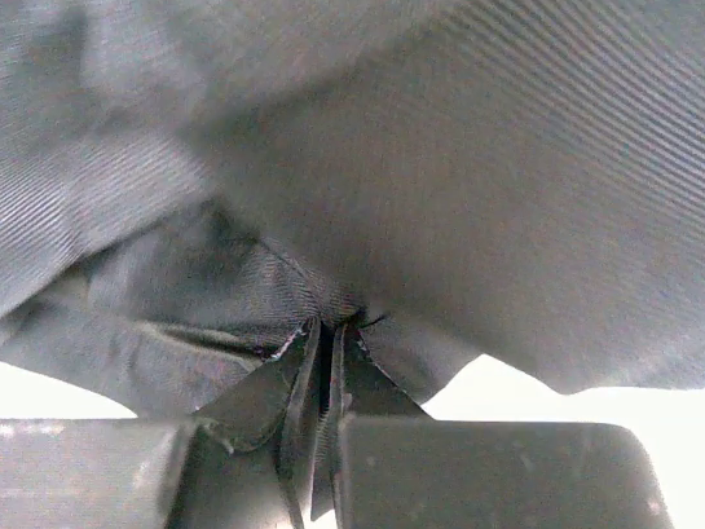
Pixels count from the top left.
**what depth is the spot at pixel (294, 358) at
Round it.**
11 cm

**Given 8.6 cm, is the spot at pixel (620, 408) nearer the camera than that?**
no

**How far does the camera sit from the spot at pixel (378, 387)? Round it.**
9 cm

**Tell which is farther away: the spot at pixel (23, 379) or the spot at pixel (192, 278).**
the spot at pixel (23, 379)

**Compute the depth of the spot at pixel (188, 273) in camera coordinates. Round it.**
15 cm

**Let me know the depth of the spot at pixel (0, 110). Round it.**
14 cm

